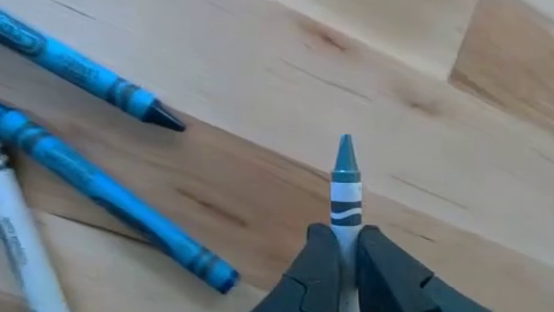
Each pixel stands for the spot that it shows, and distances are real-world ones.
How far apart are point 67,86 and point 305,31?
0.07m

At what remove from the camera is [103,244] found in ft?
0.41

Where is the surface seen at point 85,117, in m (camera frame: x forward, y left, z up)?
(0.124, 0.058, 0.011)

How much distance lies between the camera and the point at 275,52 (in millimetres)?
126

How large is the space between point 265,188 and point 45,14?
83mm

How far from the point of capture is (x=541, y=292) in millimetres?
131

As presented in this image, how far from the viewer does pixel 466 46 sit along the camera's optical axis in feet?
0.42

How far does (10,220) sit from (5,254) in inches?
0.57

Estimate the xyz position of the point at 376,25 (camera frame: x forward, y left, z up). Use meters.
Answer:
(0.127, -0.033, 0.043)

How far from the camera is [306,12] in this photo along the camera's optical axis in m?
0.13

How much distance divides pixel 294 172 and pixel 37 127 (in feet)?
0.25

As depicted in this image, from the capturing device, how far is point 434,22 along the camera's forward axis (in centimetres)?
12.8

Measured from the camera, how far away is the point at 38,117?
124 millimetres

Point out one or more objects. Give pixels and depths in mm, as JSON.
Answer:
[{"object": "bench", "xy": [549, 177], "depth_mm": 130}, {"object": "blue-tipped crayon", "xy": [345, 195], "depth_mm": 104}]

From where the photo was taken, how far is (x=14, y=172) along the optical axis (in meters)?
0.12
